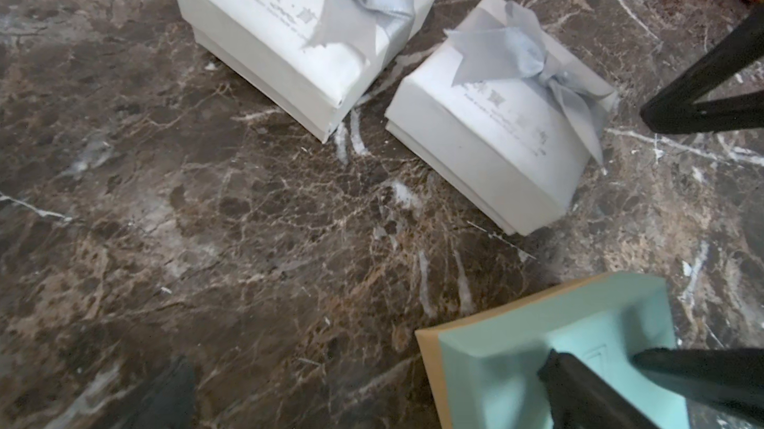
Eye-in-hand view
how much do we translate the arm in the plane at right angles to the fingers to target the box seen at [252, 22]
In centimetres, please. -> left 4.1 cm, up 7.6 cm
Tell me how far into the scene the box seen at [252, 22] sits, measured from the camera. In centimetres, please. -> 12.3 cm
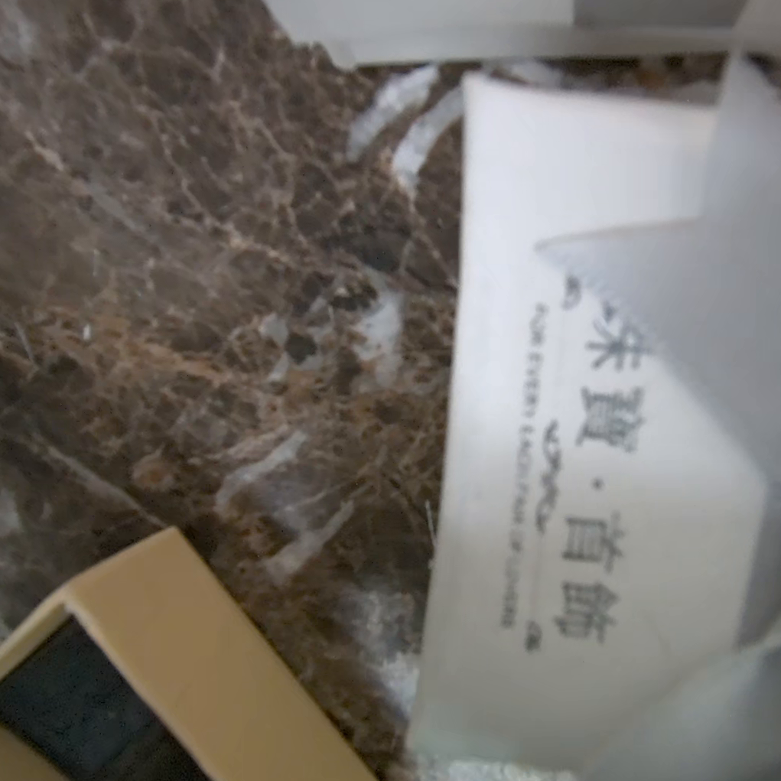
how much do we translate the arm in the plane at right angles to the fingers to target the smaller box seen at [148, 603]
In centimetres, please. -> left 5.4 cm, up 2.3 cm
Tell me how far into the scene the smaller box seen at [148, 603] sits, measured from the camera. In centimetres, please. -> 8.8 cm
